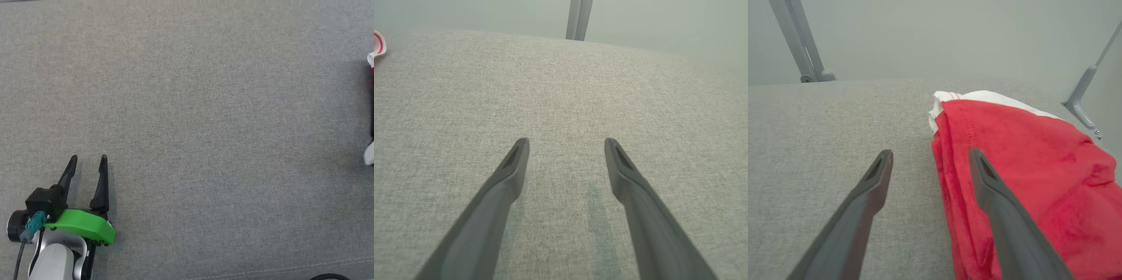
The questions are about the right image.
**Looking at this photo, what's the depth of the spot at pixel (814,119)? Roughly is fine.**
9 inches

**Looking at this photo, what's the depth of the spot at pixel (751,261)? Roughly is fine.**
5 inches

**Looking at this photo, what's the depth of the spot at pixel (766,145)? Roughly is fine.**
7 inches

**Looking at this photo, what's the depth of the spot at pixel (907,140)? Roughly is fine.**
8 inches

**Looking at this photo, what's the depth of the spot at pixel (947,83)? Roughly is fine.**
12 inches

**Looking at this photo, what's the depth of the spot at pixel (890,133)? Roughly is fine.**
8 inches

